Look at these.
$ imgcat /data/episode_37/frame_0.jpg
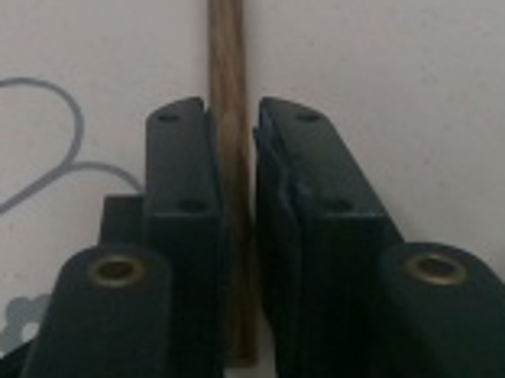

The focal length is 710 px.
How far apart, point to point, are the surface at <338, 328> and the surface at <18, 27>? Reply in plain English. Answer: It's about 3.5 in.
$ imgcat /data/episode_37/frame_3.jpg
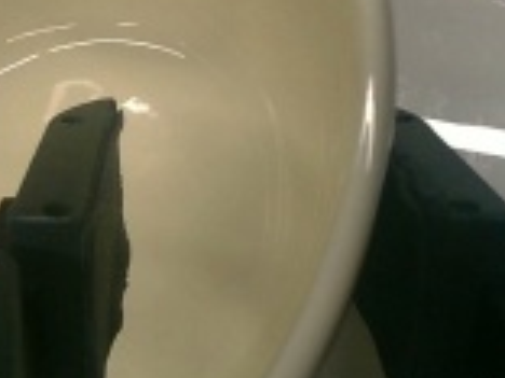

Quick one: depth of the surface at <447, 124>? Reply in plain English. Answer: 5.0 in.
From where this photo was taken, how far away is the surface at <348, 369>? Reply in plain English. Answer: 4.7 in, roughly.
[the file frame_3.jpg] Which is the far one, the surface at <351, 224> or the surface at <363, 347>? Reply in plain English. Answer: The surface at <363, 347>, it's more distant.
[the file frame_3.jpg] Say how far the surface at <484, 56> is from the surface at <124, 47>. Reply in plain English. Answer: My estimate is 2.6 in.
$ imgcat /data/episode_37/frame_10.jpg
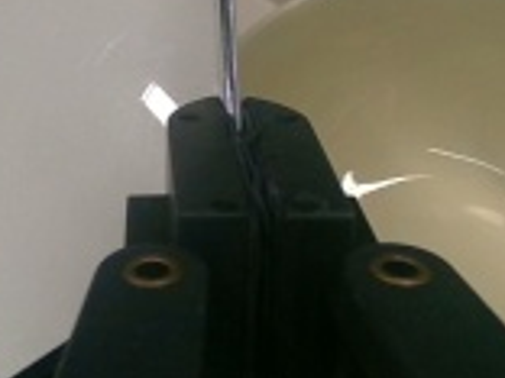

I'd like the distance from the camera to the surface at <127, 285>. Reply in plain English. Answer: Roughly 2.7 in from the viewpoint.
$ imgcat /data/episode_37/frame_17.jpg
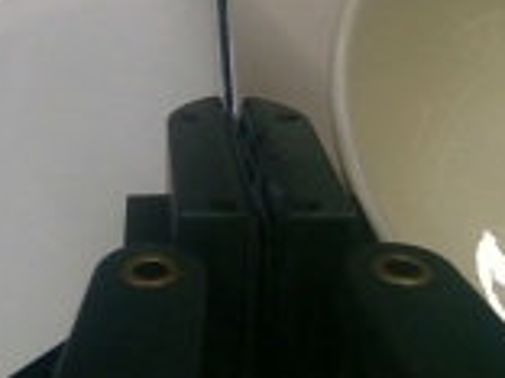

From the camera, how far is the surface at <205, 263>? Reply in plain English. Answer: Around 3.1 in.
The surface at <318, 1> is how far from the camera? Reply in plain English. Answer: The camera is 7.7 in from the surface at <318, 1>.
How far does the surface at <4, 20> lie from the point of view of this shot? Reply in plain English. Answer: Roughly 7.7 in from the viewpoint.
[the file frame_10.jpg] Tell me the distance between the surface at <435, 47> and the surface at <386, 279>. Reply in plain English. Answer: That's roughly 5.5 in.
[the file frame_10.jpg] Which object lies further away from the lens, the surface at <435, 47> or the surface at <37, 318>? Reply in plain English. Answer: That's the surface at <435, 47>.
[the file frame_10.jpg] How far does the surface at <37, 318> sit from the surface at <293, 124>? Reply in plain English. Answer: Approximately 3.4 in.
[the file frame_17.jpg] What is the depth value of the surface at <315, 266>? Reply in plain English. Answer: 3.1 in, roughly.
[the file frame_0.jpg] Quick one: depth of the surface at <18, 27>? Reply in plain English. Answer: It's roughly 5.2 in from the lens.
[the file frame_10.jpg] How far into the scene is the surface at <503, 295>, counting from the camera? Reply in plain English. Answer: That's 7.9 in.
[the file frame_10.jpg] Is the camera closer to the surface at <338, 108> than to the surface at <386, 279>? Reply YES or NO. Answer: NO
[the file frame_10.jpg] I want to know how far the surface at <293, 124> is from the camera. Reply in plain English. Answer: I'd say 4.0 in.
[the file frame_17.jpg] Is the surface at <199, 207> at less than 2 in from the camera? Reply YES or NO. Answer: NO
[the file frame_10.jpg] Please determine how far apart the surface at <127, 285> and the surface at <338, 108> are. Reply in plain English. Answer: roughly 5.8 in
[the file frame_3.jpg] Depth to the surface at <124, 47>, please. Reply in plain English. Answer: 5.1 in, roughly.
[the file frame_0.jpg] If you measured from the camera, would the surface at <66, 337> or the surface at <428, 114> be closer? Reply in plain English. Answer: The surface at <66, 337> is closest.
